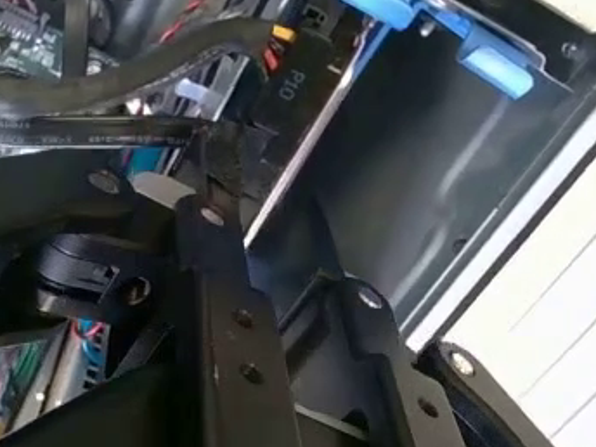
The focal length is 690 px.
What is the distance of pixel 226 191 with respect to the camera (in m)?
0.129

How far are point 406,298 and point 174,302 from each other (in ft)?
0.345

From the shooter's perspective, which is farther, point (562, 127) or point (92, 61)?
point (92, 61)

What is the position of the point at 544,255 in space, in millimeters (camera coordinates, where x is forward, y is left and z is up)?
(377, -130, -17)

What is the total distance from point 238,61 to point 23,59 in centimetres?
15.0

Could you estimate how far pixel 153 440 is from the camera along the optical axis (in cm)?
7.5

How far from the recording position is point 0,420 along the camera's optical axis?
0.280 metres

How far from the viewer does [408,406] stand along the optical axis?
0.091m

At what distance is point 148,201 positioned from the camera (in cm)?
11.2

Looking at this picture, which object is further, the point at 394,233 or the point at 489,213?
the point at 394,233

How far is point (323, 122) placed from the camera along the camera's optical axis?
170 mm

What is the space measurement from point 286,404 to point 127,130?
3.20 inches

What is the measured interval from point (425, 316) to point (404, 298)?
1.6cm

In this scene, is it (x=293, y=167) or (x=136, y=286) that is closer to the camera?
(x=136, y=286)

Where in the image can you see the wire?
(148, 132)

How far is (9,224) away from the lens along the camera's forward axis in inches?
3.35

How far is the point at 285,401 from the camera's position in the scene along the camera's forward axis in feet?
0.266

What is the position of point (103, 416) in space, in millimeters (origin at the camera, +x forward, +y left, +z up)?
(75, 22, -22)
